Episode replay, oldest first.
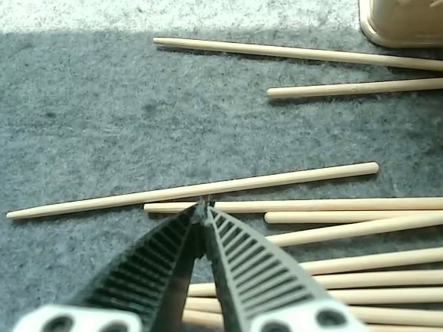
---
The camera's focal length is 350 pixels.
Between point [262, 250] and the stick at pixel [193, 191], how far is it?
Approximately 8 cm
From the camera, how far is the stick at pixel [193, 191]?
Approximately 18 cm
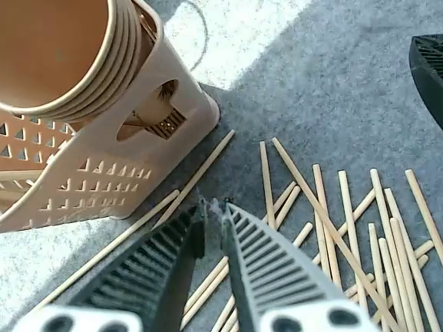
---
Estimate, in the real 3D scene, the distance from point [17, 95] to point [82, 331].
Approximately 13 cm
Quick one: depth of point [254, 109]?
Approximately 31 cm
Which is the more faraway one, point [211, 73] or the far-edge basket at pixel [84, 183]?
Point [211, 73]
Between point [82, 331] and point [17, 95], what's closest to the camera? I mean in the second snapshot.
Point [82, 331]
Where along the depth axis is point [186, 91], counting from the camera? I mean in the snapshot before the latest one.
Approximately 20 cm
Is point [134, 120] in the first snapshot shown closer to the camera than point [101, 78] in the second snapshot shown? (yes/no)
No
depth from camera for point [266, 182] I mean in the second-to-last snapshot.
Approximately 17 cm
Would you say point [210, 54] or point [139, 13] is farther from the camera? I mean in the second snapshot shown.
Point [210, 54]
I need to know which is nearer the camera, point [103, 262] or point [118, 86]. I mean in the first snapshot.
Point [103, 262]
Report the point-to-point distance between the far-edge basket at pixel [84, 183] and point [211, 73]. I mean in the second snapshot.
Approximately 17 cm
